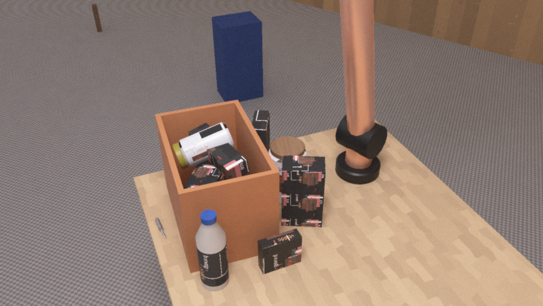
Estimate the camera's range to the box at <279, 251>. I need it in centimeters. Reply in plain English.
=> Somewhere near 105.1 centimeters.
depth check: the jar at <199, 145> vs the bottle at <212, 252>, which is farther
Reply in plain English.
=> The jar is more distant.
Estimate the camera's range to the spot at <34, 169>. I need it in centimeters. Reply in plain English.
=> Estimated at 248.9 centimeters.
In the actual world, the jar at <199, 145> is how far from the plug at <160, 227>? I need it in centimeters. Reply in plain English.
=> Roughly 21.9 centimeters.
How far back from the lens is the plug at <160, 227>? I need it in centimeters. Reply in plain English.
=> Its depth is about 117.3 centimeters.
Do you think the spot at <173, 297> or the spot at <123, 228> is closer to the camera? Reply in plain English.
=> The spot at <173, 297> is in front.
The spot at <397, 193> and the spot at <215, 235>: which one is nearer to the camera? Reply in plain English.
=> The spot at <215, 235>.
